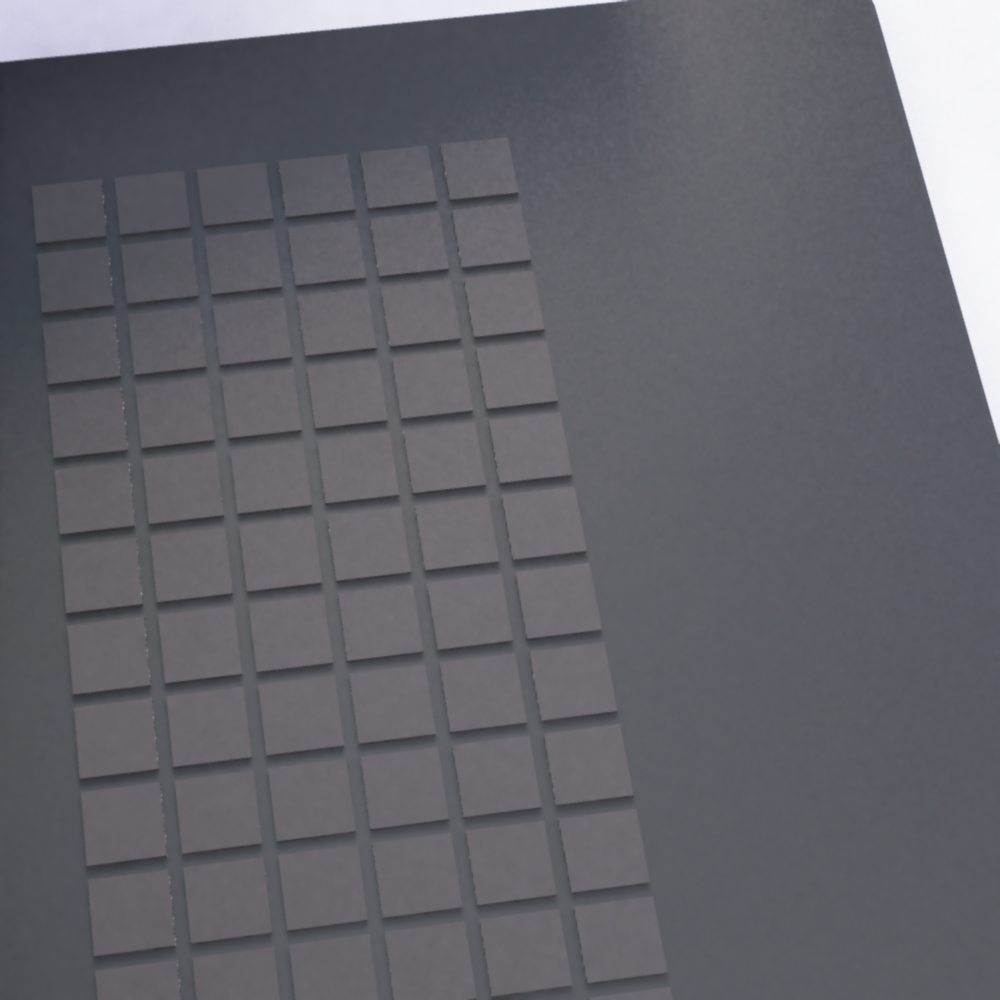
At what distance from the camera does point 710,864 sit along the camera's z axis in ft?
1.734

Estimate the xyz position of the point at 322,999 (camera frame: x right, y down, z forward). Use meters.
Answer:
(-0.035, 0.097, 0.511)

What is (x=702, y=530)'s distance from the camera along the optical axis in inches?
22.29

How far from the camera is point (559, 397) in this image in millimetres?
581

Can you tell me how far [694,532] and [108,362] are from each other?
0.443 feet

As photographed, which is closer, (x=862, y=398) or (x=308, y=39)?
(x=862, y=398)

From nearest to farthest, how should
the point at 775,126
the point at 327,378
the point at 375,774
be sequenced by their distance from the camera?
the point at 375,774 < the point at 327,378 < the point at 775,126

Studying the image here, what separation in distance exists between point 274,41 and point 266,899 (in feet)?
0.714

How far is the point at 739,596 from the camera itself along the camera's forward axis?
0.558 metres

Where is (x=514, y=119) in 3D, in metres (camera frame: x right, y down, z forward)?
(0.003, -0.090, 0.619)

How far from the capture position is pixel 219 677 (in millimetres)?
545

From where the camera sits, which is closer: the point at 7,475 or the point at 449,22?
the point at 7,475

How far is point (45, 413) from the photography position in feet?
1.886

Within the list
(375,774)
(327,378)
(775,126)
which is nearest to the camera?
(375,774)

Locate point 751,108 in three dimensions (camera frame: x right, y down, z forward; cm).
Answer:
(6.0, -9.3, 62.3)

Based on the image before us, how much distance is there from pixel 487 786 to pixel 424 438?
0.273 feet

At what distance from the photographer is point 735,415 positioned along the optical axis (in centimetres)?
58.1

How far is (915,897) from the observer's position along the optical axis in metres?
0.526

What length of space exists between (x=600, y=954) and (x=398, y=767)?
0.186ft

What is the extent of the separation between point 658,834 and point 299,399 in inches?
5.01

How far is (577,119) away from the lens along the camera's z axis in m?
0.619

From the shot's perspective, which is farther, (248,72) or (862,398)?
(248,72)

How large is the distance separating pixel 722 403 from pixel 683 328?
0.84 inches
